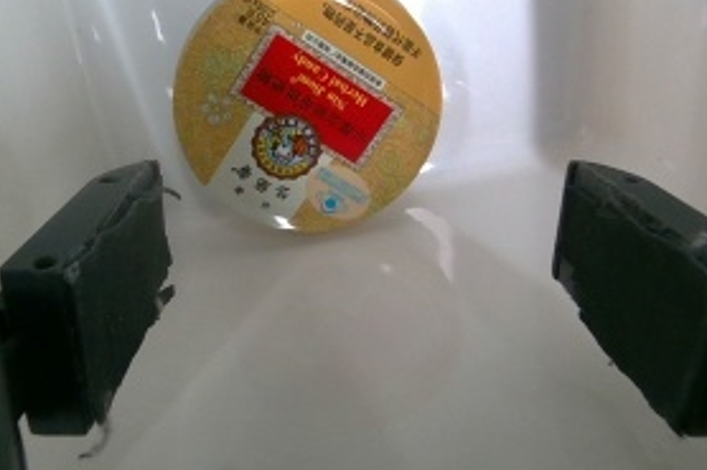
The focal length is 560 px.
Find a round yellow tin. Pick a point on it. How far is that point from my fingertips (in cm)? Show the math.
Where the fingertips would meet: pixel (360, 196), depth ≈ 11.2 cm
Round yellow tin: pixel (306, 95), depth ≈ 14.0 cm
Ahead = object depth − fingertip depth = 14.0 − 11.2 = 2.8 cm
Right of the fingertips ≈ -1.1 cm
Down from the fingertips ≈ -2.4 cm
Total distance = √(ahead² + right² + down²) = √(2.8² + (-1.1)² + (-2.4)²) = 3.8 cm
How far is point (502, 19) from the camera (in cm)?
16.5
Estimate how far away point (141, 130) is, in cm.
16.6
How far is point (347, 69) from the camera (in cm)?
13.8
